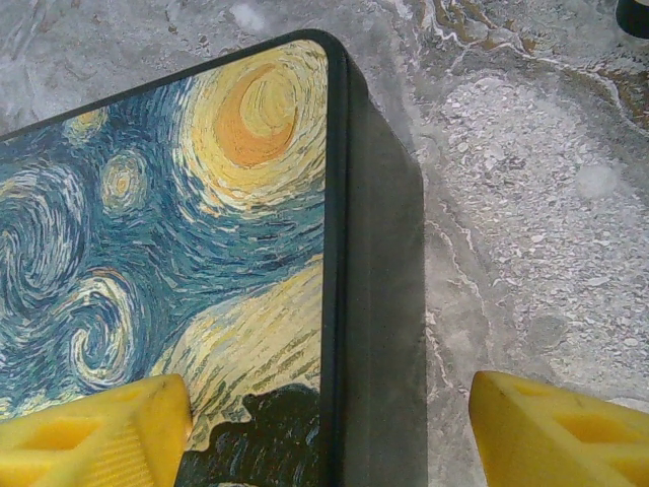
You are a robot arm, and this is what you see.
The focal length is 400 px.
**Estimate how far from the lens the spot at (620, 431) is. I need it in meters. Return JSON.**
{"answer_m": 0.067}

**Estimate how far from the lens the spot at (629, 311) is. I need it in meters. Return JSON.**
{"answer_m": 0.124}

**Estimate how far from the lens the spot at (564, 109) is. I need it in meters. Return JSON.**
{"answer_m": 0.143}

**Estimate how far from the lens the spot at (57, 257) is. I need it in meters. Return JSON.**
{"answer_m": 0.120}

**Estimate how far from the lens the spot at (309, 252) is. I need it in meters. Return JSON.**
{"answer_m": 0.089}

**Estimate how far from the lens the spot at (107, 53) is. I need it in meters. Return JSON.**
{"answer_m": 0.286}

